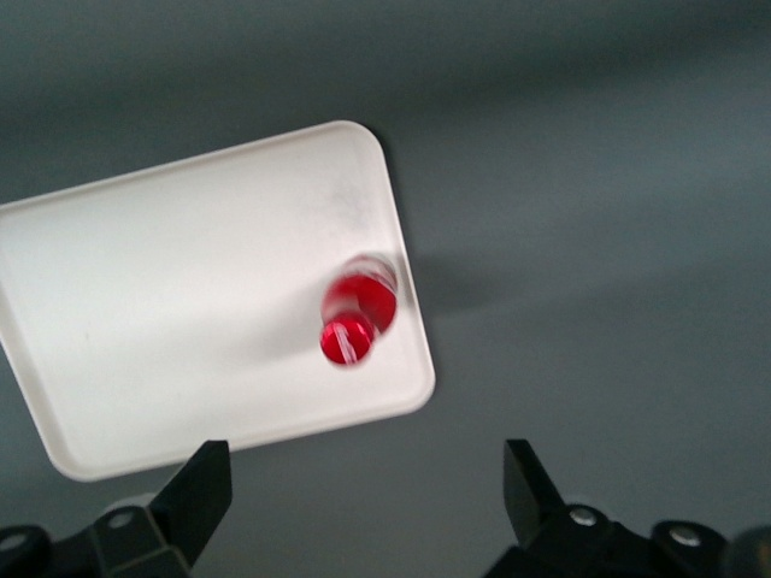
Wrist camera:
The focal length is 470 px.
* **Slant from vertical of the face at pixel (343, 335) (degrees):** 71°
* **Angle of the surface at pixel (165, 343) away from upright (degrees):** 90°
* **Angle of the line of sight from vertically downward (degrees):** 11°
